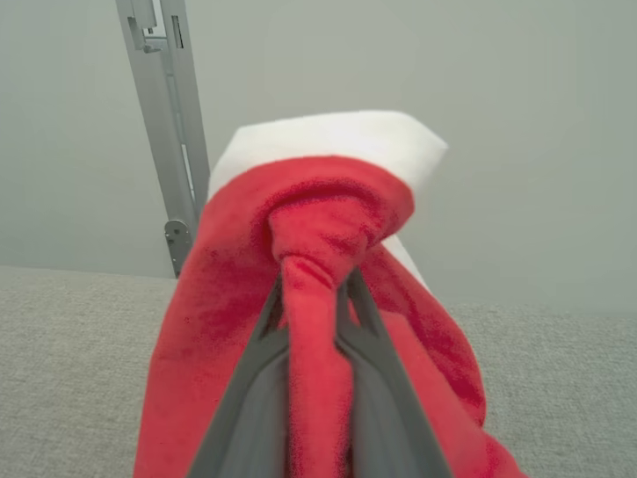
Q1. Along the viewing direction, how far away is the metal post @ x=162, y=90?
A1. Around 53.4 centimetres.

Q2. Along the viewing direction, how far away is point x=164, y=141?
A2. Around 57.3 centimetres.

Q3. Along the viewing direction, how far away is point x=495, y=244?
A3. Around 62.3 centimetres.

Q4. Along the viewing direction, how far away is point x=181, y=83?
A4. Around 52.9 centimetres.

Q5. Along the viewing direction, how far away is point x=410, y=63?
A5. Around 50.1 centimetres.

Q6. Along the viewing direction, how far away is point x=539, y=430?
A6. Around 21.7 centimetres.

